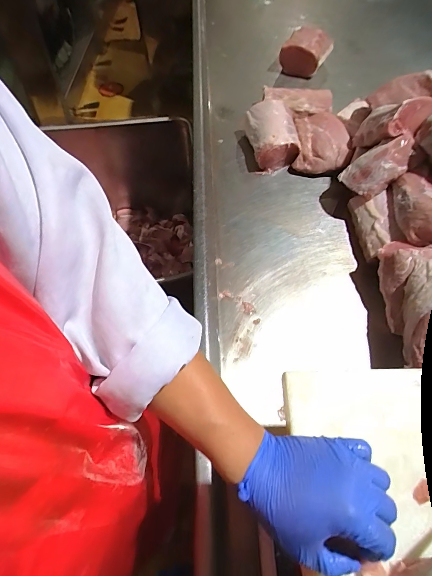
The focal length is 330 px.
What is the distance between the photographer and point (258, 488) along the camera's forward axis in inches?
10.76

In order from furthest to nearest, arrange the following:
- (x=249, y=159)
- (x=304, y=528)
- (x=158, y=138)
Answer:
(x=158, y=138) > (x=249, y=159) > (x=304, y=528)

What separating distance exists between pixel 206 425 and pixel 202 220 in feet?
1.570

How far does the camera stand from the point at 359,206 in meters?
0.724

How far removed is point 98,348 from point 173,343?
0.209ft

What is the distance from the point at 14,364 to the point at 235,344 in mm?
428

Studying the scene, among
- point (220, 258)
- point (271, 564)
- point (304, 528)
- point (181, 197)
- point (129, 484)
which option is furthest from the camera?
point (181, 197)

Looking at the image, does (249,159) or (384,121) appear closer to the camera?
(384,121)

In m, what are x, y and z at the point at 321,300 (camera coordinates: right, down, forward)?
(0.200, 0.023, 0.637)

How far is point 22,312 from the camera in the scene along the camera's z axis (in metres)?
0.200

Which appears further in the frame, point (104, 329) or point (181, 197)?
point (181, 197)

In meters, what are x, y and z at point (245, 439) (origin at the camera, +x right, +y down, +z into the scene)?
(0.025, 0.130, 0.288)

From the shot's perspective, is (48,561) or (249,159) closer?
(48,561)

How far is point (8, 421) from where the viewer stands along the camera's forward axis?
0.631 feet

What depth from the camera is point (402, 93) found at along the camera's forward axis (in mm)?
821

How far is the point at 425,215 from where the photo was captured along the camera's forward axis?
59.2 centimetres

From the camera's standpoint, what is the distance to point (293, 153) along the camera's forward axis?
2.649 feet

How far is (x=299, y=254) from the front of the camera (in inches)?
27.55

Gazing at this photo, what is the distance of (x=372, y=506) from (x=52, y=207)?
1.091 ft

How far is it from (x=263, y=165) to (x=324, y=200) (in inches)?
6.71

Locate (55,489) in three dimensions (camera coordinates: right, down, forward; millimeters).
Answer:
(-106, 134, 222)

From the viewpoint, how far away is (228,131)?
90.7 centimetres

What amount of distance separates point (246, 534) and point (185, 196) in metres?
1.257
